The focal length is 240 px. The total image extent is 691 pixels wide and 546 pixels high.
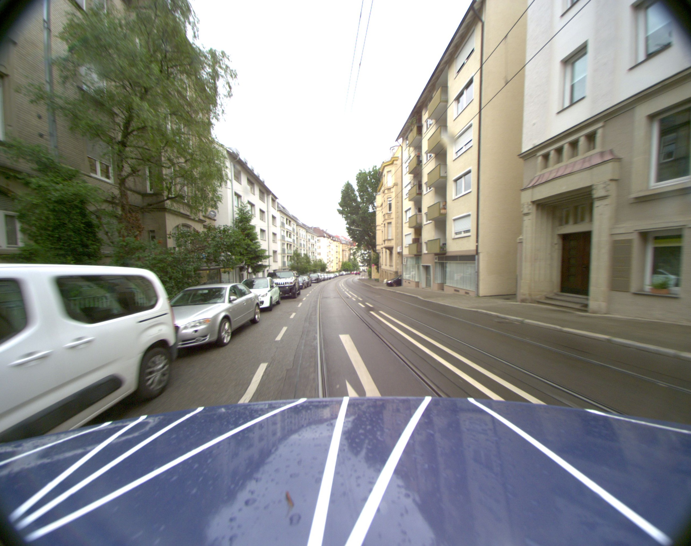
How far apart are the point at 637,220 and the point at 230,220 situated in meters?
27.0

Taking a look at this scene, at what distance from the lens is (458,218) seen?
15.9m

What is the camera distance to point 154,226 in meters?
13.1

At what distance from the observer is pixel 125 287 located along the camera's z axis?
3.11 m

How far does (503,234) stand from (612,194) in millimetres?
6459

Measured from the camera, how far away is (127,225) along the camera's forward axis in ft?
32.4

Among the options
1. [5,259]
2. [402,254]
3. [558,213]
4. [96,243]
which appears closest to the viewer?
[5,259]

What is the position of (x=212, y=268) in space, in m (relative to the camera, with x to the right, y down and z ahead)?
(-8.93, -0.46, 16.18)

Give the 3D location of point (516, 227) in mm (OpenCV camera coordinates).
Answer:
(9548, -2748, 13683)

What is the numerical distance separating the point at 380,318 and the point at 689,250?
796cm

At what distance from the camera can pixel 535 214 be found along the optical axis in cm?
988

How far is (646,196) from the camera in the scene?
655 cm

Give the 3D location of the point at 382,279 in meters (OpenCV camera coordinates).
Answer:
(6.36, 0.71, 43.72)

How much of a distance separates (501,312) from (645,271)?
12.4ft

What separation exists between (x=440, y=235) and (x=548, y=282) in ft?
33.5

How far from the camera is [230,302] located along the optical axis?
6.21m

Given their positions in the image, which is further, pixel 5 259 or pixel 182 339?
pixel 5 259

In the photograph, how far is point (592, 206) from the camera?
28.1ft

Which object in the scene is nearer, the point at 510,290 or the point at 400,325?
the point at 400,325

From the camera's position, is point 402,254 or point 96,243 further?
point 402,254

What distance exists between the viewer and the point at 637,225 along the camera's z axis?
22.5 feet

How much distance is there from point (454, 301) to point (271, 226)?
105ft

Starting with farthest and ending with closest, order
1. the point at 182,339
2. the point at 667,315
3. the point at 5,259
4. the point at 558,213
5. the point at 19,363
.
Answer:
the point at 558,213 → the point at 5,259 → the point at 667,315 → the point at 182,339 → the point at 19,363
